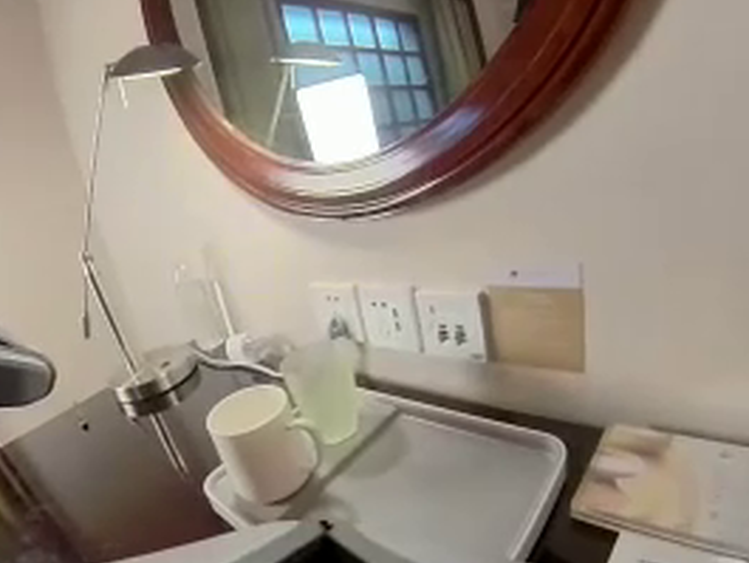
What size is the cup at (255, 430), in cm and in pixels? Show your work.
Physical size: about 11.5 cm
Endpoints: (235, 395), (292, 495)
Apparent size = sqrt((292 - 235)^2 + (495 - 395)^2) = 115 px
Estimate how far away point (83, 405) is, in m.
0.80
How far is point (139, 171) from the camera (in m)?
0.95
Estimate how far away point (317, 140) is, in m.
0.52
